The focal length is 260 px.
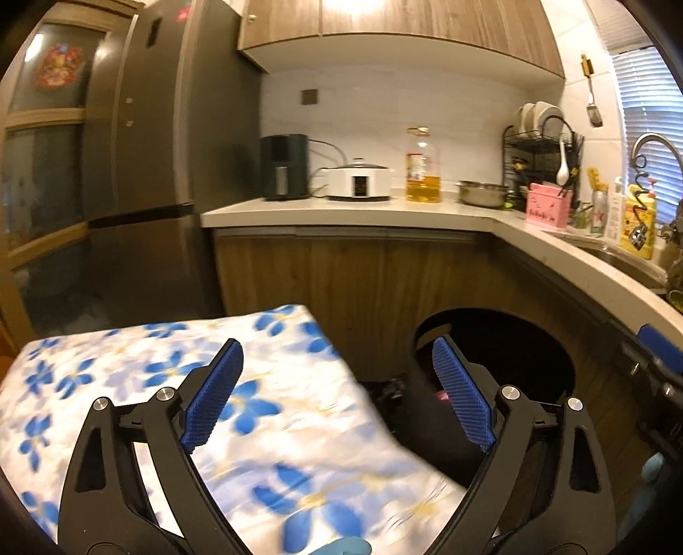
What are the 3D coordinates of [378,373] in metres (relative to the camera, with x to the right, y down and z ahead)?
(0.164, 0.417, 1.002)

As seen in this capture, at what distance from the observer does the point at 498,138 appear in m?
1.076

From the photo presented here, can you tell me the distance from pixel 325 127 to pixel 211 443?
133.7 cm

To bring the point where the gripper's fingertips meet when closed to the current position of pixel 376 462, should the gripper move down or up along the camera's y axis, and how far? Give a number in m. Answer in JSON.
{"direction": "down", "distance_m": 0.154}

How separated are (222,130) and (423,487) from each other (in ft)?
3.831

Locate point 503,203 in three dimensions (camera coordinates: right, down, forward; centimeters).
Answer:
(75.3, -31.6, 99.3)

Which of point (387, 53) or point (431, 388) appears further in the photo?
point (387, 53)

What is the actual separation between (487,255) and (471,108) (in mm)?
877

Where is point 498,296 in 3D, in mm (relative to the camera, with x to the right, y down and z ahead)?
(494, 77, 695)

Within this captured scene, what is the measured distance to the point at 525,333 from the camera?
30.8 cm

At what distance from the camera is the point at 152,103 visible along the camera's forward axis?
565 millimetres

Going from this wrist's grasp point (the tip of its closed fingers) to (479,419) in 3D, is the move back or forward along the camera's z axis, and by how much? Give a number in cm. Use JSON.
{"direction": "back", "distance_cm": 6.4}

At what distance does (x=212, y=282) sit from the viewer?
90.3 centimetres

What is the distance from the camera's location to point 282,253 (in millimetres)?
852

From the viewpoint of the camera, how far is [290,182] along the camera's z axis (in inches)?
41.52

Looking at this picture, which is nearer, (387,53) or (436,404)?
(436,404)

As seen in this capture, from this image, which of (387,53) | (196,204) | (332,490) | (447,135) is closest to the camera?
(332,490)

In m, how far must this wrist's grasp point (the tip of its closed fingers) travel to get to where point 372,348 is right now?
0.869

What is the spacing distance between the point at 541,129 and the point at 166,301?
1673mm

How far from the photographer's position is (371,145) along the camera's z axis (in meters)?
1.185

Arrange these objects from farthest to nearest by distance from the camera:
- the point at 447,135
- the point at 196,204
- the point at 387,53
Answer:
the point at 447,135 > the point at 387,53 > the point at 196,204

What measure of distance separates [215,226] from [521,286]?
0.971 meters

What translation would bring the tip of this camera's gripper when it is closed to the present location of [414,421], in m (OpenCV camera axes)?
(0.082, 0.127, 0.110)

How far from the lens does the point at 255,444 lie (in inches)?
8.67

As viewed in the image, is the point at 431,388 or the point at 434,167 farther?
the point at 434,167

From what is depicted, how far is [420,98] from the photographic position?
1.068m

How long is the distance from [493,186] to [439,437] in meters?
1.099
